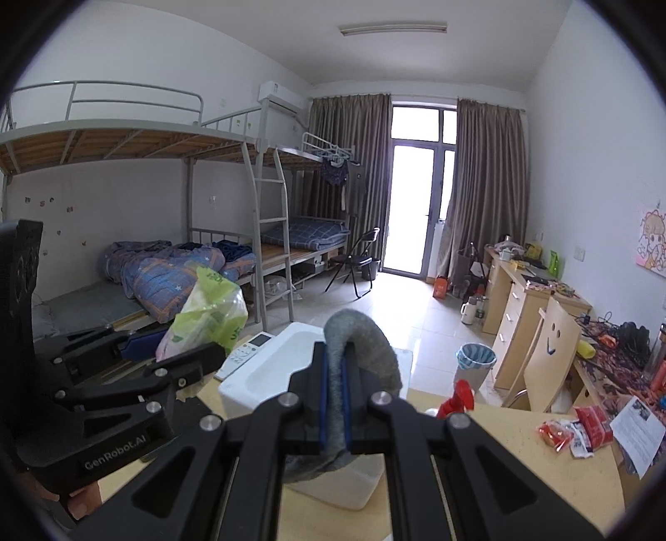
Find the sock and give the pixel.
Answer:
[333,400]

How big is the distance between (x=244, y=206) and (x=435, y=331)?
2.596 m

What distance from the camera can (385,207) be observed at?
348.3cm

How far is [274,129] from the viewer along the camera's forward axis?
3037mm

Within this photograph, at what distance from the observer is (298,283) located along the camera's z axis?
2.891 meters

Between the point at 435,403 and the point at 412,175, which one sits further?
the point at 412,175

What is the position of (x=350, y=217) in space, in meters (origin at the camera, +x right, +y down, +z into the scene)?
(0.241, -0.954, 3.590)

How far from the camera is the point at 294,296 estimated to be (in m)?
2.703

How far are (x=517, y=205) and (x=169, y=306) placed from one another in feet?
12.416

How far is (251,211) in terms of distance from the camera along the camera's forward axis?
3083mm

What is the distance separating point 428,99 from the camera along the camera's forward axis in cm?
278.0

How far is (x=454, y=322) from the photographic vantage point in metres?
2.404

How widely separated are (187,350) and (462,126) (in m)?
3.821

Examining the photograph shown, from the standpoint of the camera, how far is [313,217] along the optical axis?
3917 millimetres

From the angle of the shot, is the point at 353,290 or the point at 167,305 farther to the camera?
the point at 353,290

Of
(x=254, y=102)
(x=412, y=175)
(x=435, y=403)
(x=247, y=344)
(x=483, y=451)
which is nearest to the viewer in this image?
(x=483, y=451)

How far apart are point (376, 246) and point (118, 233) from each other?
321.7cm

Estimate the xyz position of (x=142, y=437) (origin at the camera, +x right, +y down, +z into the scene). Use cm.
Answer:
(-7.5, 6.0, 6.5)
